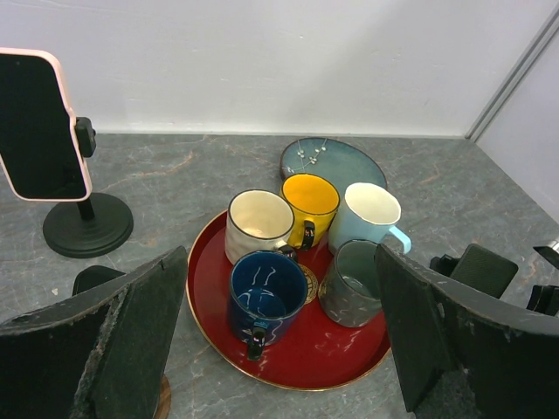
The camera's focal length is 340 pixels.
In the camera's view, should the gripper head right or left to get from the pale blue mug near <369, 211> to the dark blue mug near <266, 281>?
Answer: left
From the viewpoint of someone facing the lens, which side is the dark blue mug near <266, 281> on when compared to the pale blue mug near <369, 211>, right or left?
Answer: right
Would nudging the camera leftward bring the round stand near <84, 230> closer to the middle of the view?
Answer: yes
With image rows numbered from the top starting at zero, is the row number of the dark blue mug near <266, 281> smaller than that of the pale blue mug near <369, 211>?
Answer: no
